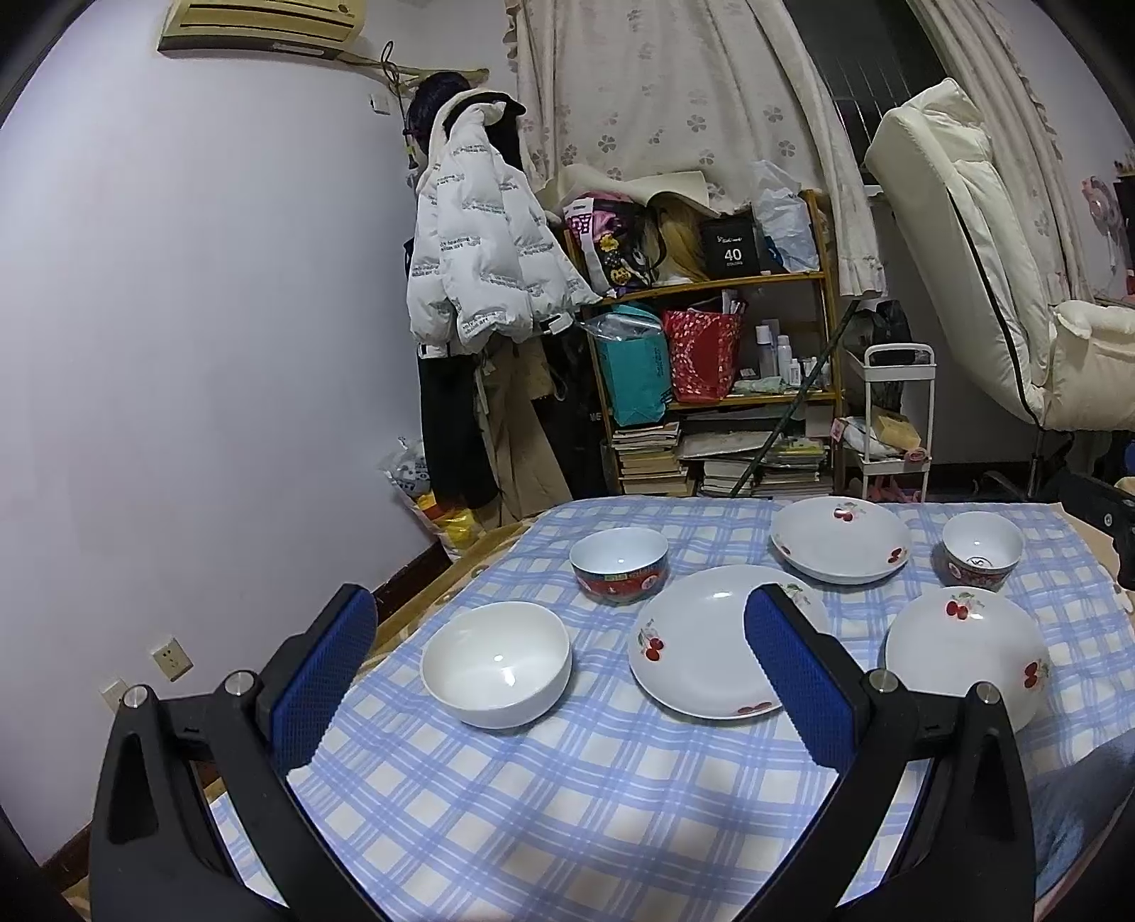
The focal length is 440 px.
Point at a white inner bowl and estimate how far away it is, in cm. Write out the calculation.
Position in the image: (616, 549)
Endpoints: (569, 555), (667, 546)
Apparent span = sqrt((667 - 569)**2 + (555 - 546)**2) = 98 px
Actual span ~ 11.2 cm
Depth = focal length * actual span / apparent span = 440 * 11.2 / 98 = 50.3 cm
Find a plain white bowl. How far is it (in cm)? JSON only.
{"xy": [498, 664], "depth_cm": 39.7}
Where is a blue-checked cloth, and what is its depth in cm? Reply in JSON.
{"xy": [616, 808], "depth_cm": 23.8}
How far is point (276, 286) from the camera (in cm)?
93.1
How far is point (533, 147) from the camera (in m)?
1.169
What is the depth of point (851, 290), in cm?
79.4
